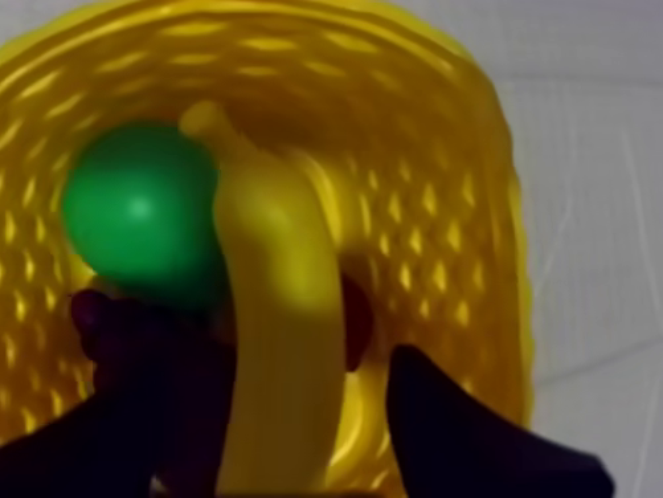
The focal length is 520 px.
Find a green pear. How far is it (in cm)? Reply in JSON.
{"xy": [140, 212], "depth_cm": 16.4}
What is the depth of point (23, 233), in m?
0.162
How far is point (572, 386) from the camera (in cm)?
26.2
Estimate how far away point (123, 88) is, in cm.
16.1
